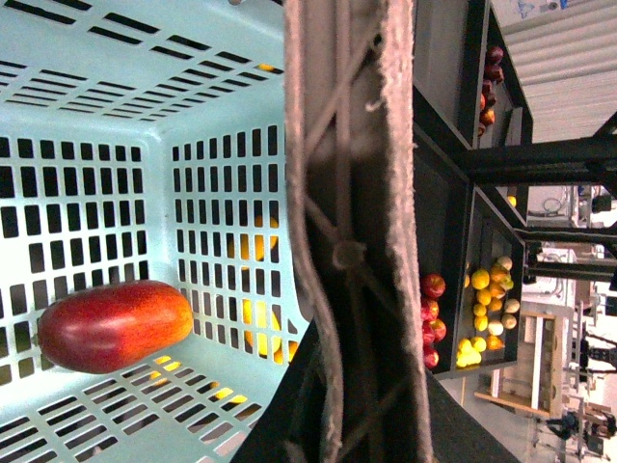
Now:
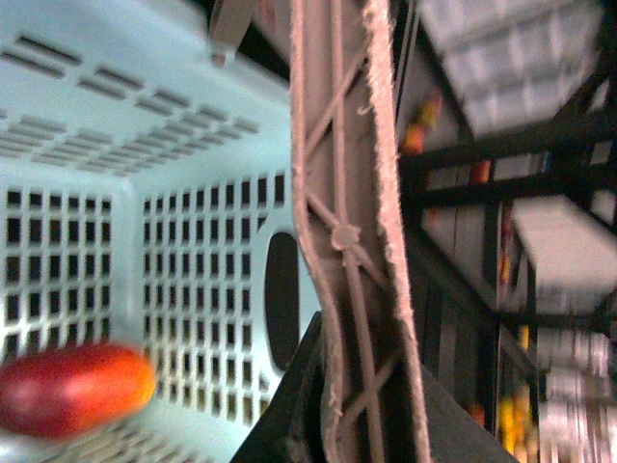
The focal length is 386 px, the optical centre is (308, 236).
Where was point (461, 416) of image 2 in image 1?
on the gripper
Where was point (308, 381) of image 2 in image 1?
on the gripper
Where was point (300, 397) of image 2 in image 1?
on the gripper
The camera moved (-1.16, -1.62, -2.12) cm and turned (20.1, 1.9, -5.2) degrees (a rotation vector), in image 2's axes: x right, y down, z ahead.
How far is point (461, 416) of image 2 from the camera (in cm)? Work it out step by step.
Same point in image 1: it moves with the camera, so can't triangulate
Estimated depth: about 6.8 cm
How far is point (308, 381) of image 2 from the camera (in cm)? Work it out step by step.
Same point in image 1: it moves with the camera, so can't triangulate
Estimated depth: about 7.5 cm
